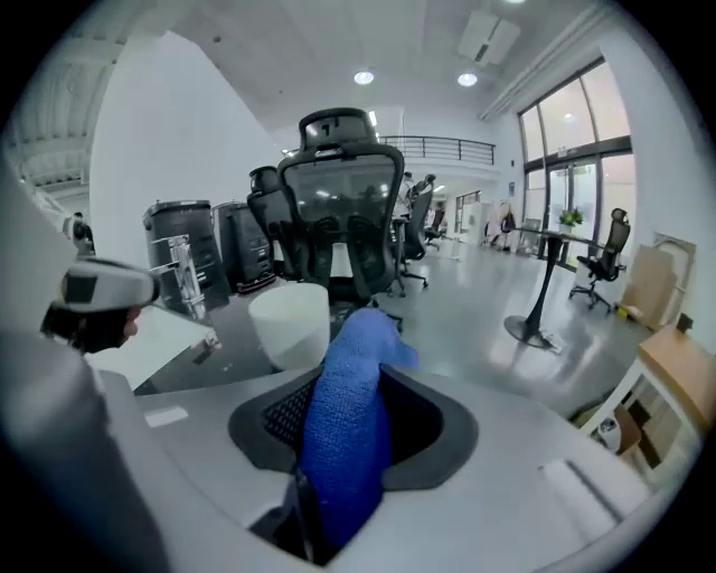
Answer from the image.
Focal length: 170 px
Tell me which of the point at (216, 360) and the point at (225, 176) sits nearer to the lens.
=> The point at (216, 360)
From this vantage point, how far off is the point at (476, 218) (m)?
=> 4.22m
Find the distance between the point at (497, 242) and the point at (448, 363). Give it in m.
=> 4.66m
